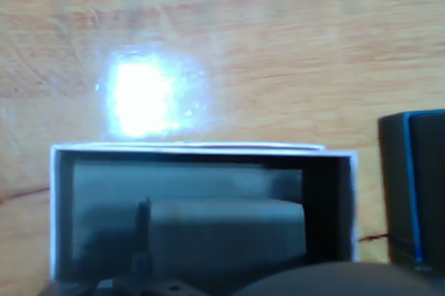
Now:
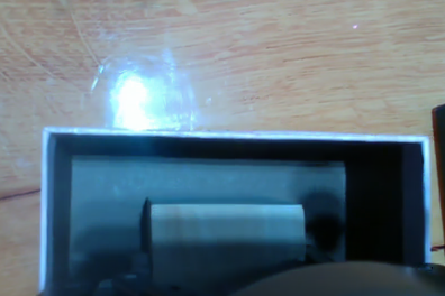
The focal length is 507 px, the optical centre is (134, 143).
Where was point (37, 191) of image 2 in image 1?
[45, 190]
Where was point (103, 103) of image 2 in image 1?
[100, 115]
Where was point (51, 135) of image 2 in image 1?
[57, 150]
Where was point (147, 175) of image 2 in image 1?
[136, 176]
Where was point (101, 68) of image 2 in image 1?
[97, 86]
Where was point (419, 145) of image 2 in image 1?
[349, 158]
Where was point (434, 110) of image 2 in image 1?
[379, 120]
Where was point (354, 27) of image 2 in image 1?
[312, 50]
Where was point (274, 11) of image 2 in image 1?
[244, 36]
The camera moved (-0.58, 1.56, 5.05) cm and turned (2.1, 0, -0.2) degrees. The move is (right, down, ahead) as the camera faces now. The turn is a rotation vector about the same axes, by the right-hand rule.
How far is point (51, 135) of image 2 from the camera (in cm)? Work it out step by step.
Same point in image 1: (57, 150)
Lens distortion: small
Corrected for the turn = (57, 150) rotated by (-2.1, 0, 0.2) degrees = (57, 168)
Disparity in y = 168 − 135 = 33 px
Pixels from centre = 168 − 143 = 25 px
Depth = (focal length × move down − pixels from centre × move ahead) / disparity = (507 × 1.56 − 25 × 5.05) / 33 = (790.92 − 126.25) / 33 = 664.67 / 33 = 20.1 cm
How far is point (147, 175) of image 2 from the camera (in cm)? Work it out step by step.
Same point in image 1: (136, 176)
Lens distortion: small
Corrected for the turn = (136, 176) rotated by (-2.1, 0, 0.2) degrees = (136, 195)
Disparity in y = 195 − 175 = 20 px
Pixels from centre = 195 − 143 = 52 px
Depth = (focal length × move down − pixels from centre × move ahead) / disparity = (507 × 1.56 − 52 × 5.05) / 20 = (790.92 − 262.6) / 20 = 528.32 / 20 = 26.4 cm
